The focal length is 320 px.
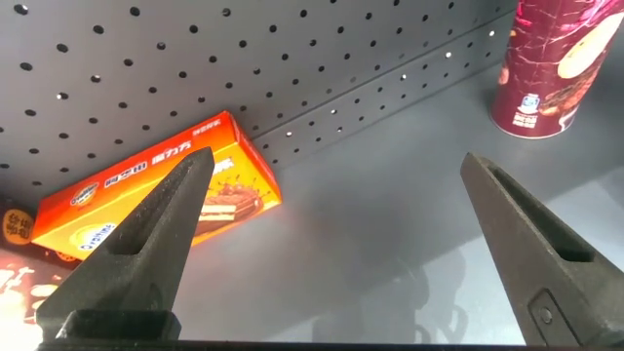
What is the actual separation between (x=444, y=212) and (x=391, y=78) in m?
0.135

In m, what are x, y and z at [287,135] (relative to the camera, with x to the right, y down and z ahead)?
(-0.025, -0.042, 0.314)

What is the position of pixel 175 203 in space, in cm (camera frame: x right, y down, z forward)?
(-4.1, 0.7, 9.5)

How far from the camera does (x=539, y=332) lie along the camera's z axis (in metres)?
0.082

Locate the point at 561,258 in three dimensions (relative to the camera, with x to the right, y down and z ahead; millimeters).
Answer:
(60, 20, 77)

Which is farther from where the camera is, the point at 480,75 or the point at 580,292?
the point at 480,75

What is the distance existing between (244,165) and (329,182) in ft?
0.316

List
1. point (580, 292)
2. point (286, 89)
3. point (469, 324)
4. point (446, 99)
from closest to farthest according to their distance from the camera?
point (580, 292), point (469, 324), point (286, 89), point (446, 99)

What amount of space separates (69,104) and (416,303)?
0.286 metres

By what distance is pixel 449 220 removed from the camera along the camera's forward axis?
26.8 centimetres

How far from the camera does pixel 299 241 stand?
29.1 cm

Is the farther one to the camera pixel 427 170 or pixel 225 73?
pixel 427 170

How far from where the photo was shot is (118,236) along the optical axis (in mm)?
81

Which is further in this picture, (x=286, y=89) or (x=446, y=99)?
(x=446, y=99)

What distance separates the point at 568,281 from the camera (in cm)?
7.2

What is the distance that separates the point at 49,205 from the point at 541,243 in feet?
1.058

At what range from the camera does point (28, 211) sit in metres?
0.261

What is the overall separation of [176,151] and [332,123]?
15.0 centimetres

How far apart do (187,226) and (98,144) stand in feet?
0.645

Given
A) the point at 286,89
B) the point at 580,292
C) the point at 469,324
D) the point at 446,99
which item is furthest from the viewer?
the point at 446,99

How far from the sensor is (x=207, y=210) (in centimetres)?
28.1

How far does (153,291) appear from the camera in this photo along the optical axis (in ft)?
0.266

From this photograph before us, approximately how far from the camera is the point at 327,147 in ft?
1.126
